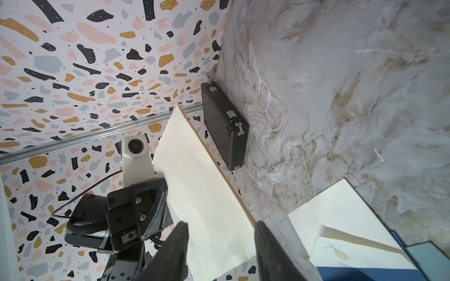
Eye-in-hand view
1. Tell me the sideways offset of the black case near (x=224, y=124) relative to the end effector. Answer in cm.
0.4 cm right.
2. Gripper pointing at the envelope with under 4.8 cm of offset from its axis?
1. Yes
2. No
1
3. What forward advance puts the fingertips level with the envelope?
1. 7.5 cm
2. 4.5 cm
2
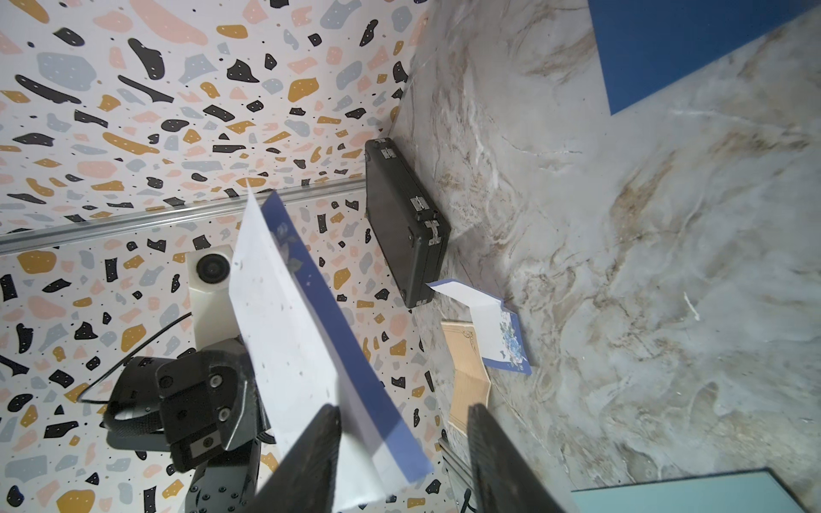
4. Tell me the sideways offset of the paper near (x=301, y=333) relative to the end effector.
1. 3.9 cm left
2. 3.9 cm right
1
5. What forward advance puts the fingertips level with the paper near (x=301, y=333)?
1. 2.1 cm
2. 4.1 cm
1
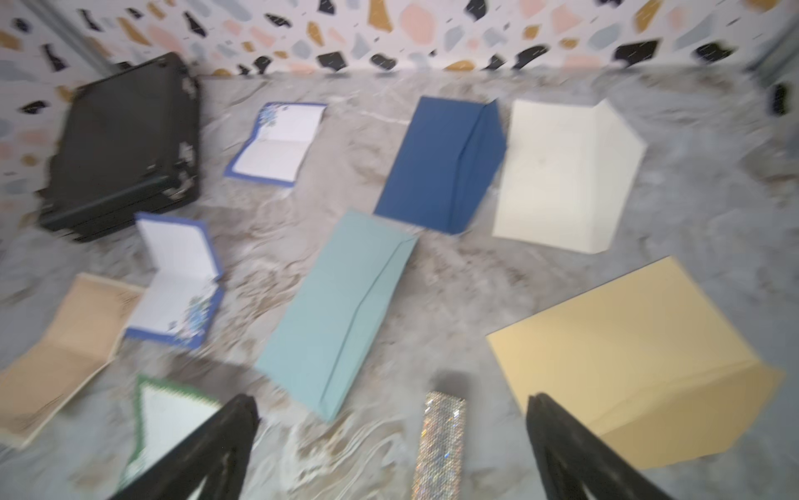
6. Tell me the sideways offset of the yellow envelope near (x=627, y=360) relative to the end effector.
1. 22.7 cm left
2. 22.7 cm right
2
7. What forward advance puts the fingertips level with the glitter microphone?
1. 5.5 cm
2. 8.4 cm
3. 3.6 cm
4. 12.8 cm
2
